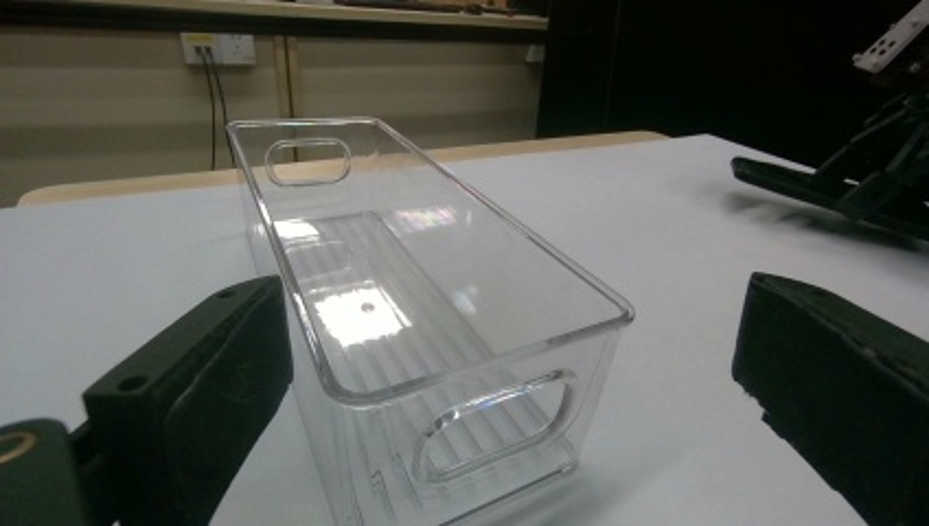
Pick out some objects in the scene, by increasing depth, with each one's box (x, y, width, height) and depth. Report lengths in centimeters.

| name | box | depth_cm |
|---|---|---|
| clear plastic bin | [228, 118, 405, 408] | 23.5 |
| black metal stand | [732, 94, 197, 147] | 37.2 |
| white power outlet | [180, 33, 76, 33] | 128.4 |
| white power outlet | [526, 44, 20, 20] | 186.4 |

